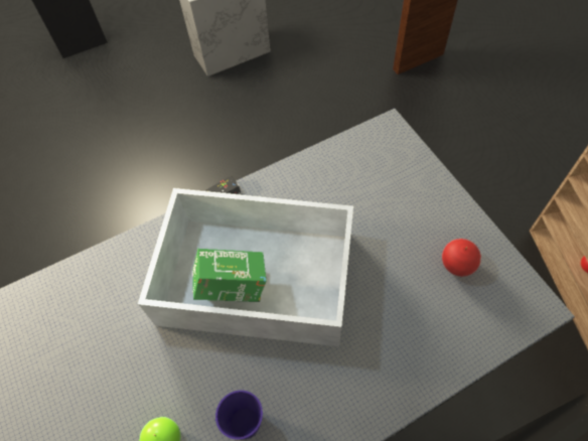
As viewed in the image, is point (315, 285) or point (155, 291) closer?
point (155, 291)

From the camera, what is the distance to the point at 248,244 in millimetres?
1196

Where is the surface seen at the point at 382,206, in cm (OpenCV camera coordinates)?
(20.5, -3.2, 123.5)

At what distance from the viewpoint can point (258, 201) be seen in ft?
3.67

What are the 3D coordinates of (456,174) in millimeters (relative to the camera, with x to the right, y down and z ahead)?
(741, -209, 2399)

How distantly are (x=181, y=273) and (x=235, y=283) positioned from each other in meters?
0.20

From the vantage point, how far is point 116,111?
2668mm

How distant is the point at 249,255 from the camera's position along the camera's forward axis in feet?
3.45

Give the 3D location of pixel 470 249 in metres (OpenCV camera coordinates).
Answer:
(0.366, 0.060, 1.089)

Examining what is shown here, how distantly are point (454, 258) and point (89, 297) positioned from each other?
2.528 ft

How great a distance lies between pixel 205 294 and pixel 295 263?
8.85 inches

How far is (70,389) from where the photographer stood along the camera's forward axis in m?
1.05

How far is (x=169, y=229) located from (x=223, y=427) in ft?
1.32

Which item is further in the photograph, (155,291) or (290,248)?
(290,248)

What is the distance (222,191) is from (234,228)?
9.0 centimetres

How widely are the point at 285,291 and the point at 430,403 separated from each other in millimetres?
364

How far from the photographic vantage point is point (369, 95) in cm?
266.4

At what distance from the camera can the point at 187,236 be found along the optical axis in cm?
121.3

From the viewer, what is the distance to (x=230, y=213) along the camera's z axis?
1.18 meters

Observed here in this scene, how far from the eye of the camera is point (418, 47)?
2632mm
